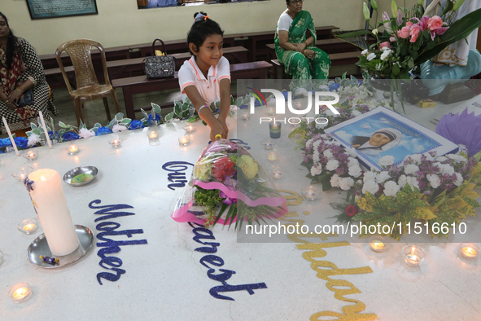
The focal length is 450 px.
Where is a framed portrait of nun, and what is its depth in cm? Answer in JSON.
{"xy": [387, 138], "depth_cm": 137.1}
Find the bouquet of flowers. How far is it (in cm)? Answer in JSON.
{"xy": [228, 189], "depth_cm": 135.1}
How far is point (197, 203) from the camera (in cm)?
139.2
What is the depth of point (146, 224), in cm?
141.6
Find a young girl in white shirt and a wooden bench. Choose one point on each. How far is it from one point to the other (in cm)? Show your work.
Young girl in white shirt: pixel (207, 74), depth ≈ 217.6 cm
Wooden bench: pixel (173, 82), depth ≈ 322.2 cm
Offset across the image ≈ 35.2 cm
Depth offset = 322.2 − 217.6 = 104.6 cm
Distance = √(offset across the image² + depth offset²) = √(35.2² + 104.6²) = 110.4 cm
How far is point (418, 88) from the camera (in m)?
1.888
